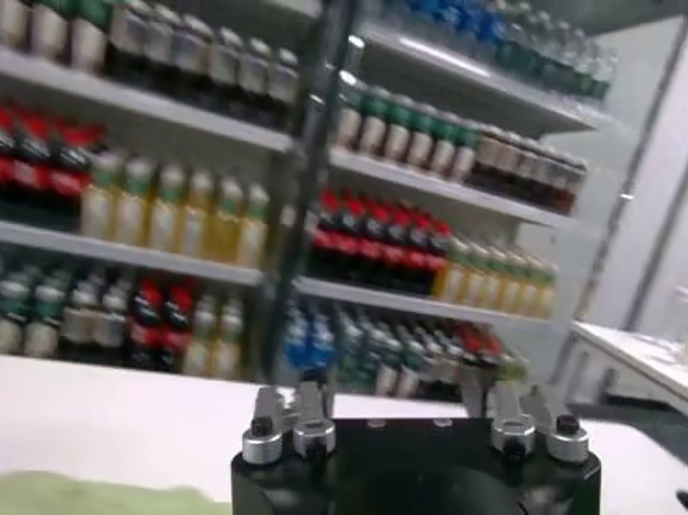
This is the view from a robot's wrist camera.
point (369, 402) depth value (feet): 2
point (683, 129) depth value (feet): 7
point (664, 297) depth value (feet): 8
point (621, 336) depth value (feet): 5
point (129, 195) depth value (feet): 4
